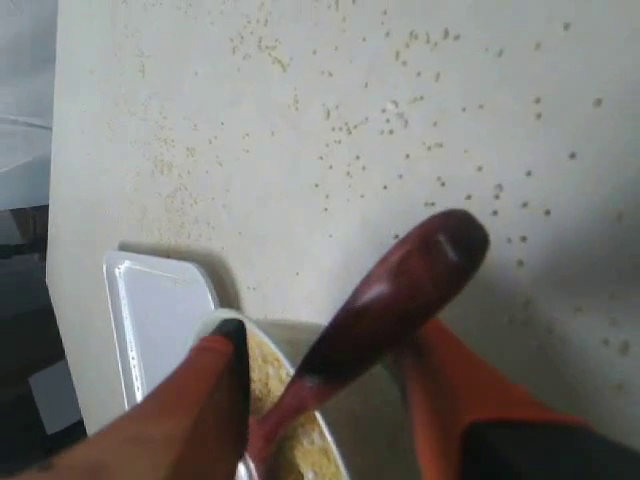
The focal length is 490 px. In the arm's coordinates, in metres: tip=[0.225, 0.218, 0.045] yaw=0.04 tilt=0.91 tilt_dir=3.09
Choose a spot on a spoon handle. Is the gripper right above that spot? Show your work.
Spoon handle: pixel (400, 290)
Going straight down, the gripper lands at: (325, 357)
Offset right in the image ≈ 0.026 m
Offset up in the image ≈ 0.028 m
Image right, in the arm's axes = (cos(yaw), sin(yaw)) = (cos(0.04), sin(0.04)) = (0.999, 0.040)
Image up, in the arm's axes = (-sin(yaw), cos(yaw)) = (-0.040, 0.999)
Move = offset right * image right + offset up * image up = 0.026 * (0.999, 0.040) + 0.028 * (-0.040, 0.999) = (0.025, 0.029) m
Target = tip + move = (0.225, 0.218) + (0.025, 0.029) = (0.250, 0.247) m
Length of the move = sqrt(0.025^2 + 0.029^2) = 0.038 m
Lined up (within 0.02 m)? 0.038 >= 0.02, so no
